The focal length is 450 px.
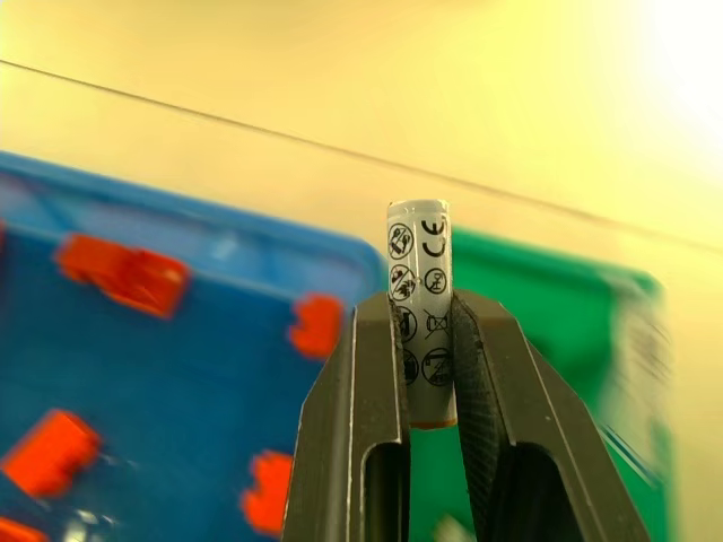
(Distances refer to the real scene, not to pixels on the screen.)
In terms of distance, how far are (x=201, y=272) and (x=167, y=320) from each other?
31 millimetres

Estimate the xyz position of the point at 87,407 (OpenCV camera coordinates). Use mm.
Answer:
(-131, 67, 215)

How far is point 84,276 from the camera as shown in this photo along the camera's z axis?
0.236 metres

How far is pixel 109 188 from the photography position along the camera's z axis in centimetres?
21.3

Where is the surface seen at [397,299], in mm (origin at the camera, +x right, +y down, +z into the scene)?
(8, 6, 92)

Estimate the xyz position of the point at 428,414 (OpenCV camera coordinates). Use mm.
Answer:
(14, 29, 89)

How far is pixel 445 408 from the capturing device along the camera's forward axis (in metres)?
0.089

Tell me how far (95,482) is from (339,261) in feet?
0.499

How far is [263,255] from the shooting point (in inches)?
9.22

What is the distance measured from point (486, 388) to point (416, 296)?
0.031 meters

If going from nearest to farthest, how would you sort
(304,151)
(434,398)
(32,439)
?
(434,398) < (32,439) < (304,151)

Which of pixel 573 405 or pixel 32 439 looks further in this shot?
pixel 32 439

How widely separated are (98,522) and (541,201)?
1.049 ft

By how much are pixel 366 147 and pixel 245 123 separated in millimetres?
86

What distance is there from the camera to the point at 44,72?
313mm

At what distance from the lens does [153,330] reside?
236mm

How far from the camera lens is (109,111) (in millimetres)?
304

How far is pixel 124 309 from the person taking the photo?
0.781 feet

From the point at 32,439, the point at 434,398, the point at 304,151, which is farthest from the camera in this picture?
the point at 304,151

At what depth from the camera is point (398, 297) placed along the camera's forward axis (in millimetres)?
92

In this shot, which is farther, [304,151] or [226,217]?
[304,151]
